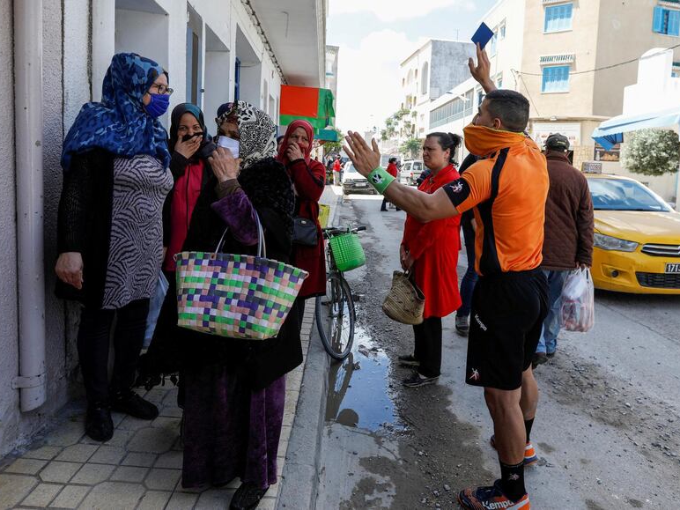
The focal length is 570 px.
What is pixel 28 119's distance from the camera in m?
2.67

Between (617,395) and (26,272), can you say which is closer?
(26,272)

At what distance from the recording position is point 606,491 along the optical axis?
301 centimetres

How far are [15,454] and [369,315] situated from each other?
4028 mm

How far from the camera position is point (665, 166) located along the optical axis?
879 inches

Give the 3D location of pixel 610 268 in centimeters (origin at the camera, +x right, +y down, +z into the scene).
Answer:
(317, 15, 668)

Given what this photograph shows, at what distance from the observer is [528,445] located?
3.15 metres

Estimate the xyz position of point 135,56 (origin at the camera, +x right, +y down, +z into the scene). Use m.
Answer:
(-1.06, -1.03, 2.96)

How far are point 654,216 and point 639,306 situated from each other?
141 centimetres

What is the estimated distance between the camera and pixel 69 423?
3.11m

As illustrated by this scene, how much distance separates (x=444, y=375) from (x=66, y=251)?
3.00 metres

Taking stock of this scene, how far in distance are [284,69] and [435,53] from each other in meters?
55.1

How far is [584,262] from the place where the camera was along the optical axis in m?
4.44

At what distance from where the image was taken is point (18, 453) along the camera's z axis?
9.13 ft

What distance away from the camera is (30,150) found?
8.81ft

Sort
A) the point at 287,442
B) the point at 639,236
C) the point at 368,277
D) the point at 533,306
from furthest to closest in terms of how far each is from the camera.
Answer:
the point at 368,277 > the point at 639,236 > the point at 287,442 > the point at 533,306

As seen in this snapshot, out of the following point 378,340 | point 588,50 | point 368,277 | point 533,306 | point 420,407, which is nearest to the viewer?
point 533,306

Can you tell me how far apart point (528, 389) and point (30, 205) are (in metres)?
2.62

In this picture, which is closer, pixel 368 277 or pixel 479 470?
pixel 479 470

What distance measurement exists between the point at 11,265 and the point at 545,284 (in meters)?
2.54

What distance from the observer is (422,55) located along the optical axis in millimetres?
69626

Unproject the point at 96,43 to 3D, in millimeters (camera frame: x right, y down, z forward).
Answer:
(-1412, -1225, 3311)

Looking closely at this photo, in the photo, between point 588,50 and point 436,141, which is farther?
point 588,50
